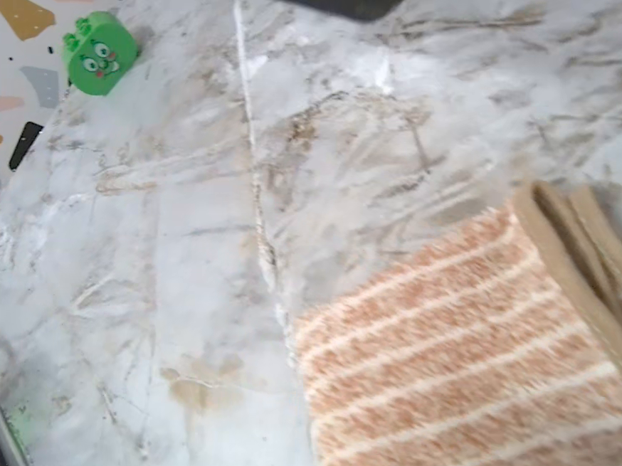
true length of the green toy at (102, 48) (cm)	6.1
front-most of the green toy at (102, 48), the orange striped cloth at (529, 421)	orange striped cloth
